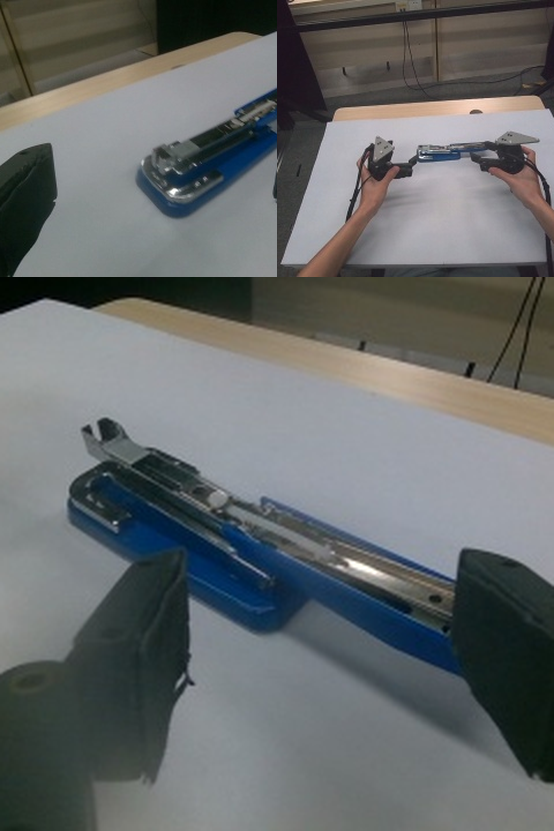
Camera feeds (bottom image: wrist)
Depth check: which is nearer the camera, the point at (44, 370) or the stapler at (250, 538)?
stapler at (250, 538)
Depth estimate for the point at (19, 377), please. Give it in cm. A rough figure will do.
38
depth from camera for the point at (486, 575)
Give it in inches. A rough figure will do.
3
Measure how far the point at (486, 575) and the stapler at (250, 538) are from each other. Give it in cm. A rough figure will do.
11
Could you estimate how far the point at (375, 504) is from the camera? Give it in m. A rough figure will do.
0.25
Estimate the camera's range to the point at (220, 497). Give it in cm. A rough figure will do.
20
